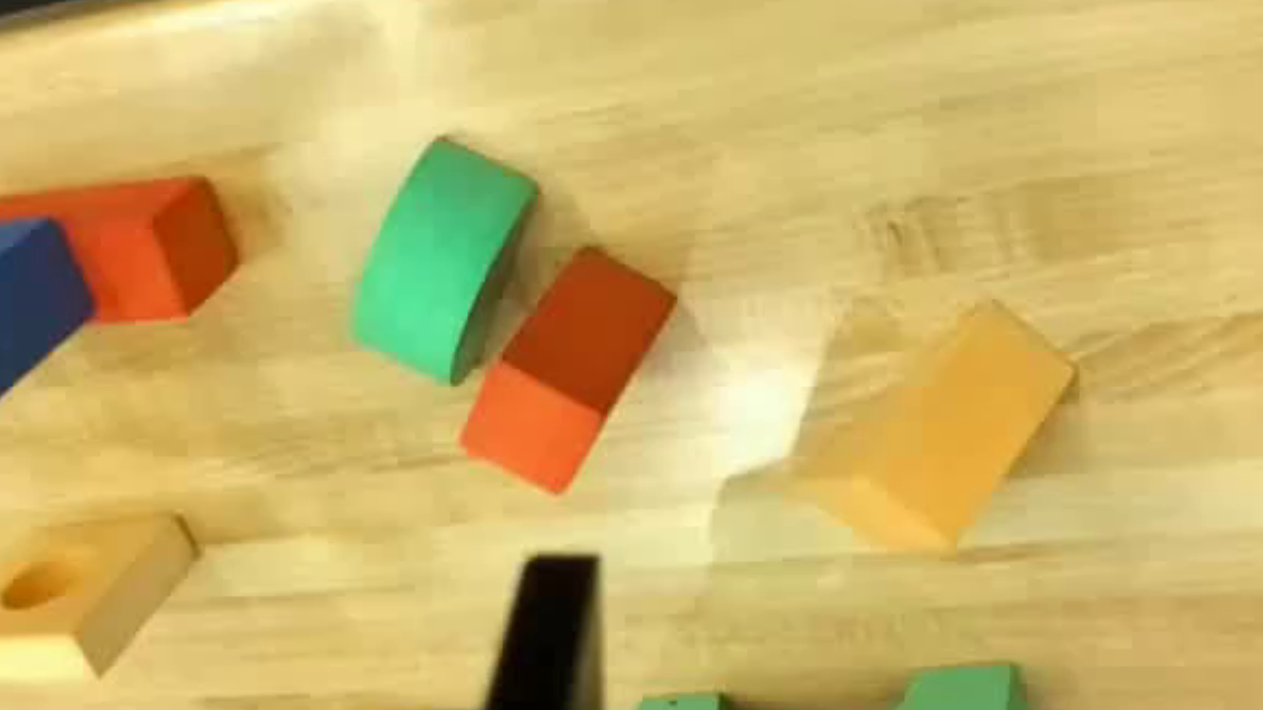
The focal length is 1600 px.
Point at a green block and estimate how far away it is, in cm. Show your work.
Pixel: (442, 250)
Endpoints: (401, 361), (478, 154)
Apparent span = sqrt((478 - 401)^2 + (361 - 154)^2) = 221 px
Actual span: about 7.1 cm
Distance from the camera = focal length * actual span / apparent span = 1600 * 7.1 / 221 = 51.4 cm
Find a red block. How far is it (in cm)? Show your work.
Pixel: (547, 398)
Endpoints: (513, 338), (616, 399)
Apparent span = sqrt((616 - 513)^2 + (399 - 338)^2) = 120 px
Actual span: about 3.6 cm
Distance from the camera = focal length * actual span / apparent span = 1600 * 3.6 / 120 = 48.0 cm
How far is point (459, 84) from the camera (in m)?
0.504
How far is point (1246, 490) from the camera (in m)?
0.516
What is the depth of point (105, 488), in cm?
63.3
